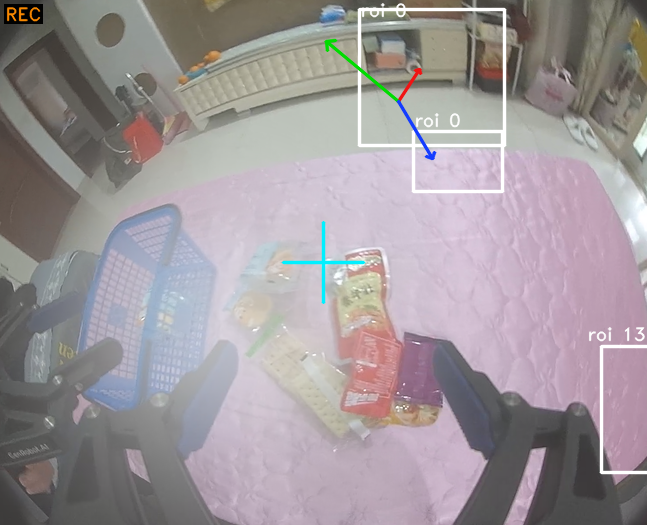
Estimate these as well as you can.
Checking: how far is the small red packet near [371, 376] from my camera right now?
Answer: 24.5 centimeters
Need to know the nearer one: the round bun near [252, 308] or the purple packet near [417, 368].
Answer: The purple packet
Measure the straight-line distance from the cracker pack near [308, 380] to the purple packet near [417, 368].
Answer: 11.4 centimeters
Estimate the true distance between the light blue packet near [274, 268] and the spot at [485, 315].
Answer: 24.9 centimeters
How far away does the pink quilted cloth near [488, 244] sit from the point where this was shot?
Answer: 30.1 centimeters
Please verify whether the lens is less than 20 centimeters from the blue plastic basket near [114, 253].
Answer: Nope
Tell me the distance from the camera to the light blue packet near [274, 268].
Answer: 30.0 centimeters
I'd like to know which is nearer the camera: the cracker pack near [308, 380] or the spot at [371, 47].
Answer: The cracker pack near [308, 380]
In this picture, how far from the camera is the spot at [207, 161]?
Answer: 129.2 centimeters
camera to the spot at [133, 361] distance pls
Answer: 32.3 centimeters
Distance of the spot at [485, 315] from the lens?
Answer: 26.5 centimeters
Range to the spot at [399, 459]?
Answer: 21.8 centimeters
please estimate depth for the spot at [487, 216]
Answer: 31.9 centimeters
